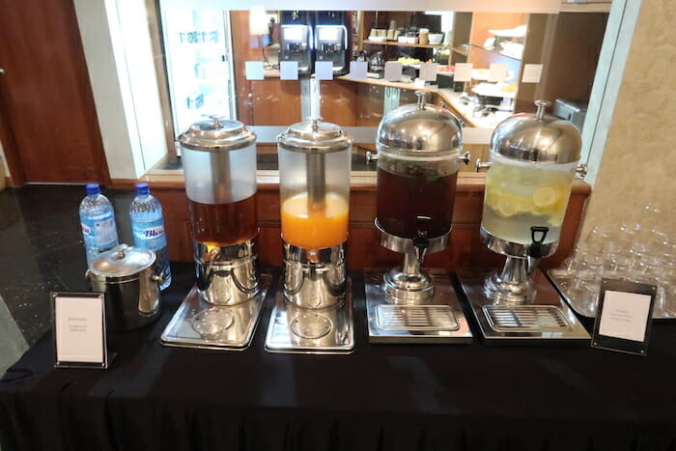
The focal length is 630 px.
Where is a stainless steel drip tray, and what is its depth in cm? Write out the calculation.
Position in the image: (522, 316)
Opposite edges: (464, 295), (588, 334)
Size in pixels = sqrt((588 - 464)**2 + (334 - 295)**2) = 130 px
True size ~ 30.6 cm
Depth = focal length * true size / size in pixels = 630 * 30.6 / 130 = 148.3 cm
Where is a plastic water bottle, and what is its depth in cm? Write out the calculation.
Position in the image: (151, 229)
Opposite edges: (137, 183), (166, 287)
Size in pixels = sqrt((166 - 137)**2 + (287 - 183)**2) = 108 px
True size ~ 26.7 cm
Depth = focal length * true size / size in pixels = 630 * 26.7 / 108 = 155.8 cm
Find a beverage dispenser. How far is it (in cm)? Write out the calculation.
Position in the image: (416, 226)
Opposite edges: (412, 342), (420, 91)
Size in pixels = sqrt((420 - 412)**2 + (342 - 91)**2) = 251 px
True size ~ 58.4 cm
Depth = focal length * true size / size in pixels = 630 * 58.4 / 251 = 146.6 cm
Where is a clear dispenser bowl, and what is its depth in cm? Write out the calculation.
Position in the image: (314, 197)
Opposite edges: (313, 153), (315, 248)
Size in pixels = sqrt((315 - 313)**2 + (248 - 153)**2) = 95 px
True size ~ 22.2 cm
Depth = focal length * true size / size in pixels = 630 * 22.2 / 95 = 147.2 cm
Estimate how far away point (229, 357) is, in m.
1.375
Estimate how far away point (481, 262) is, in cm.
174.4
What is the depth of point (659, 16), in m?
1.471
